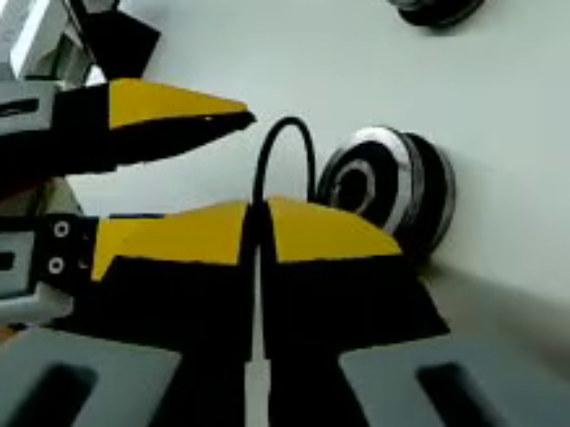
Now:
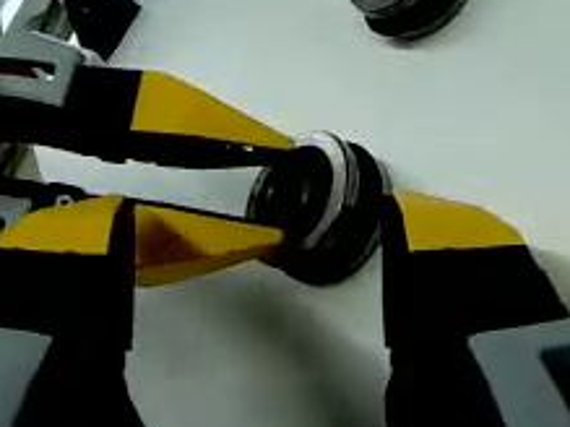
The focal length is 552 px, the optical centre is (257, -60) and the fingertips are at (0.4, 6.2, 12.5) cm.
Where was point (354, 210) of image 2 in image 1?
[423, 197]
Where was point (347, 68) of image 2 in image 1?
[388, 63]
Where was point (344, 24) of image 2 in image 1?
[379, 20]
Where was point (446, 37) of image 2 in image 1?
[478, 21]
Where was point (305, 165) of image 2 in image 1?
[368, 159]
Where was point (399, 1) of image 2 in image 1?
out of view
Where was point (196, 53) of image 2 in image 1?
[222, 69]
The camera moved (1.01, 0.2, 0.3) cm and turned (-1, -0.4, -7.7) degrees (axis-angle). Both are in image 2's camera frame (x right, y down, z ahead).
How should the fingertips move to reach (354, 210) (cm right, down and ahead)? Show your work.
Same point in image 1: (423, 197)
Lens distortion: too large to triangulate
Depth by eye ~ 12.6 cm
Right of the camera ~ 2.4 cm
Down from the camera ~ 6.8 cm
Offset = (right, down, depth) - fingertips = (2.4, 6.8, 12.6) - (0.4, 6.2, 12.5) = (2.0, 0.6, 0.1) cm
Between the fingers? maybe
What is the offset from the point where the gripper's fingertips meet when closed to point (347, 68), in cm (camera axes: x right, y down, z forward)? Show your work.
Same point in image 1: (388, 63)
Lens distortion: small
Corrected for the turn = (388, 63) rotated by (1, 0.4, 7.7) degrees = (375, 70)
Parallax in x = 375 - 347 = 28 px
Pixels from centre = 375 - 257 = 118 px
Depth = (focal length * move right - pixels from centre * move ahead) / parallax = (552 * 1.01 - 118 * 0.3) / 28 = (557.52 - 35.4) / 28 = 522.12 / 28 = 18.6 cm
Right of the camera ~ 3.1 cm
Down from the camera ~ 4.5 cm
Offset = (right, down, depth) - fingertips = (3.1, 4.5, 18.6) - (0.4, 6.2, 12.5) = (2.7, -1.7, 6.1) cm
Between the fingers? no
